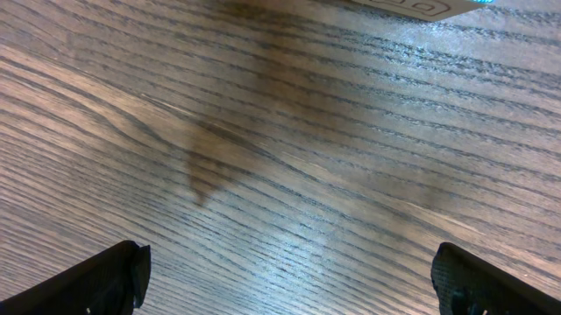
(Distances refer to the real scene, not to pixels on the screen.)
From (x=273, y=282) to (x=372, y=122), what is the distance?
0.274ft

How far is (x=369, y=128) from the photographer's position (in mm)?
104

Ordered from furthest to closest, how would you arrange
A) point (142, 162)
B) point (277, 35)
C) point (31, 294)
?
point (142, 162)
point (277, 35)
point (31, 294)

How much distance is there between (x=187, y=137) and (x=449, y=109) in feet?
0.321

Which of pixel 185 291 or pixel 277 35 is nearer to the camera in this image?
pixel 277 35

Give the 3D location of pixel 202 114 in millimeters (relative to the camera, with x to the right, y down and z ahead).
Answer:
(-30, -17, 110)

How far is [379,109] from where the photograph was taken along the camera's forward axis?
10.2 centimetres

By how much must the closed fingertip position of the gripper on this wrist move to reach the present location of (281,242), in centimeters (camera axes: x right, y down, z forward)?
(0.1, 0.3, 2.8)

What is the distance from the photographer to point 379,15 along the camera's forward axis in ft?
0.304

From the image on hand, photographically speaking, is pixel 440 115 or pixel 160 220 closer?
pixel 440 115

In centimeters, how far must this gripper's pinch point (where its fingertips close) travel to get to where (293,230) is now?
2.7

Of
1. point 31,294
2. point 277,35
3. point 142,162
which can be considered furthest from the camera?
point 142,162

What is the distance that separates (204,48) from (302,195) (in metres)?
0.067

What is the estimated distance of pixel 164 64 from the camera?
10.5 cm

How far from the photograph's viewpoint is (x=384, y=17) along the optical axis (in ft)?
0.304

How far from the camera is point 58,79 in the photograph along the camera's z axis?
11.2cm

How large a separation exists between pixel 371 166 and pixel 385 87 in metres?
0.030

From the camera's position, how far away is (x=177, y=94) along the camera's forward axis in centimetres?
10.8

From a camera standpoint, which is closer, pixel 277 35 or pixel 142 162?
pixel 277 35

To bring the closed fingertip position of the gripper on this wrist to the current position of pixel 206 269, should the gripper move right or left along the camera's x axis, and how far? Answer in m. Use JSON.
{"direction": "left", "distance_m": 0.034}

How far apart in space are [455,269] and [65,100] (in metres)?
0.152

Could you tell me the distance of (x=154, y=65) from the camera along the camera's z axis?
106 millimetres

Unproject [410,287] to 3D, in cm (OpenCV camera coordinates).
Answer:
(5.6, 5.7, 12.4)

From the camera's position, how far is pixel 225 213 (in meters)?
0.122

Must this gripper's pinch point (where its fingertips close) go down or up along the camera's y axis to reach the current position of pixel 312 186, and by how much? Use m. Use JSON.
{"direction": "up", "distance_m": 0.022}

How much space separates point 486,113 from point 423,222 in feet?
0.153

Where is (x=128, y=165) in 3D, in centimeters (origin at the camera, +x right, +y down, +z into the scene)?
(-6.5, 0.3, 12.0)
